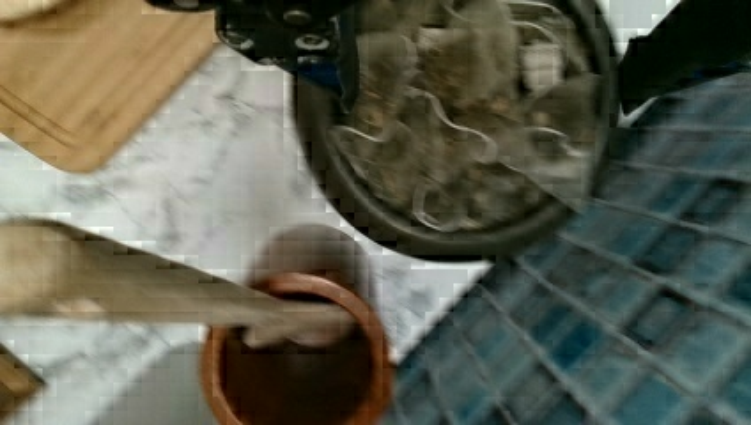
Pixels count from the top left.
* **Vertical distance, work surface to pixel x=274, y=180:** 0 millimeters
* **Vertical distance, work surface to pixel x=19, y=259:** 301 millimeters
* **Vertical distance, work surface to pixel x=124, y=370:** 0 millimeters
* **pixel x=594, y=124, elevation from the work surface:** 148 millimeters
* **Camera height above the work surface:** 393 millimeters
